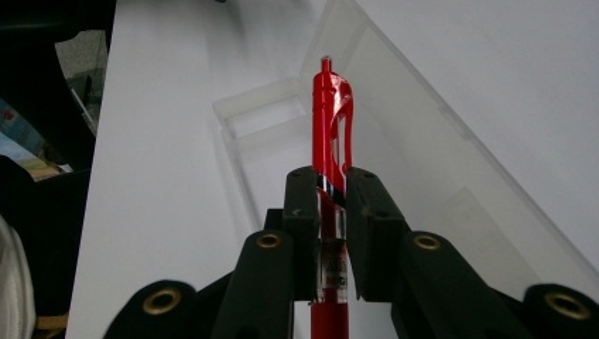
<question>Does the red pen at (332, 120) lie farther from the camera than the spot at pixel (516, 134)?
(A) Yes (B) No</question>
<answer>(B)</answer>
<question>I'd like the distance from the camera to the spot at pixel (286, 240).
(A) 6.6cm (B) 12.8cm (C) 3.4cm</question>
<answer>(A)</answer>
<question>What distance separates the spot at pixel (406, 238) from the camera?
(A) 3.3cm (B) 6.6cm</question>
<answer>(B)</answer>
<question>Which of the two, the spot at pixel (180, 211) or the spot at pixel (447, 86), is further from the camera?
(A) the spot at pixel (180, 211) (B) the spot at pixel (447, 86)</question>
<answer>(B)</answer>
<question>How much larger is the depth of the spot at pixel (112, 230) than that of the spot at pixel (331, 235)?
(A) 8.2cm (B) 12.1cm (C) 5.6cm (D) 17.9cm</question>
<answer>(B)</answer>
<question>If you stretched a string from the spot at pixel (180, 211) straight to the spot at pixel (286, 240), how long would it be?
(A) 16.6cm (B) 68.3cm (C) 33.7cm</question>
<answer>(A)</answer>
